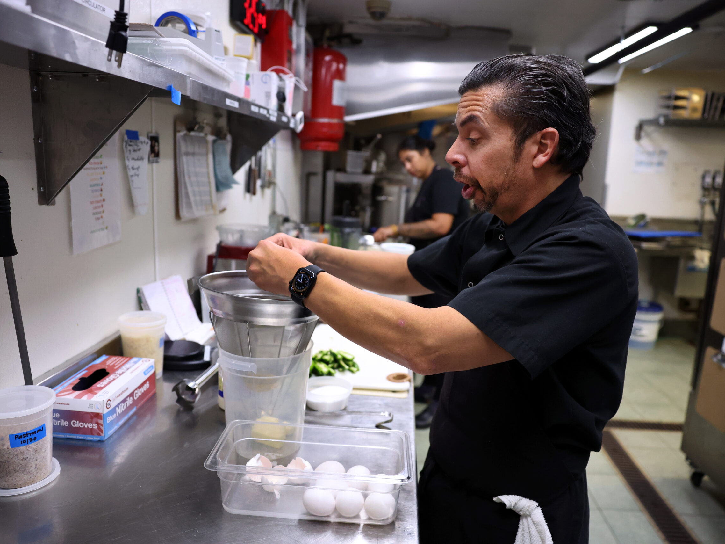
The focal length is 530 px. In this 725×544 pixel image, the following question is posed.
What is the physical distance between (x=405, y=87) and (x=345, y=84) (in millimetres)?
523

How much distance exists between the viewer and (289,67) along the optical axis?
2863 mm

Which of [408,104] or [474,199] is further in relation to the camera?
[408,104]

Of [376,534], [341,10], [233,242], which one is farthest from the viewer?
[341,10]

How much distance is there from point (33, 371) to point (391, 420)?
870 millimetres

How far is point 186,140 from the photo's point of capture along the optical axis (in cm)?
193

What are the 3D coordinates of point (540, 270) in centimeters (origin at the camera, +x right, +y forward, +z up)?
(32, 94, 0)

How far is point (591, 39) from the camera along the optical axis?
4434 mm

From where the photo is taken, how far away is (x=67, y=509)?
0.95m

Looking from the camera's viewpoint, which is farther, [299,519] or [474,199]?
[474,199]

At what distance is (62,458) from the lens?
1107mm

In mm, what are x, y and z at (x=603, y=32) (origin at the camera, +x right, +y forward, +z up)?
(1918, 4188, 1902)

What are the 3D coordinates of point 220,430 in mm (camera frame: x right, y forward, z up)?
(-351, 1295, -391)

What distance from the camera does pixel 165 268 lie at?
1878 mm

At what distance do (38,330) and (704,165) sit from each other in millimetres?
6363

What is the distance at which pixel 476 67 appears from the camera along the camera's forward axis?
113cm

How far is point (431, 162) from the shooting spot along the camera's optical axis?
4.02 metres

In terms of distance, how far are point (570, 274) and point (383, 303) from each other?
1.10 ft

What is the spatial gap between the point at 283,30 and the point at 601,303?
227 centimetres

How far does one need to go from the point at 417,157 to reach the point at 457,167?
2.84m

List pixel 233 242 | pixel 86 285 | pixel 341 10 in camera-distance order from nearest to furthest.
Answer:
pixel 86 285, pixel 233 242, pixel 341 10

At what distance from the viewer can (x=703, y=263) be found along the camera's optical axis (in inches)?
208

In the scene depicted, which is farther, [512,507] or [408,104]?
[408,104]
